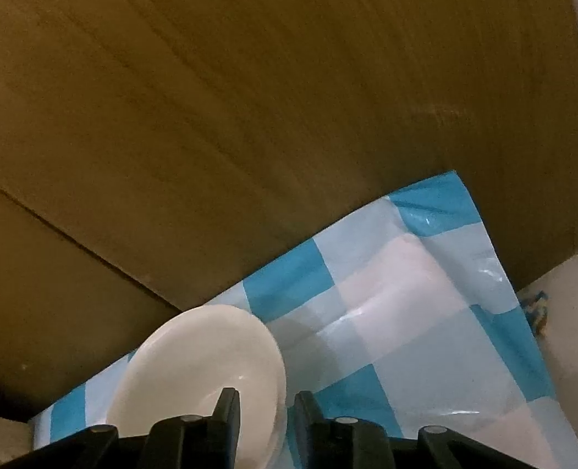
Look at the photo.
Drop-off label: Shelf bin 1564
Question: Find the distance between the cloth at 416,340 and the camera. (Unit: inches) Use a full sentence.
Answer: The scene depth at the cloth at 416,340 is 7.2 in.

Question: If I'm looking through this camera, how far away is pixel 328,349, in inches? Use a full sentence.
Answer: As far as I can tell, pixel 328,349 is 8.0 in from the camera.

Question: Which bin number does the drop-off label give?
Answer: Bin 1564

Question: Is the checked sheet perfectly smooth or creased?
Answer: It is creased.

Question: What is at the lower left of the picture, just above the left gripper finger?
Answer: A white, rounded, dish-like object

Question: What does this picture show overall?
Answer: A black gripper reaches in from the bottom edge near a white rounded object and a blue and white checked sheet, with a brown wood-like surface behind them.

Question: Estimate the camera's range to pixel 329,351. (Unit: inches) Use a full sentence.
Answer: The distance between the lens and pixel 329,351 is 8.0 in.

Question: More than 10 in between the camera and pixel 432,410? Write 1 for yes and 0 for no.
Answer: 0

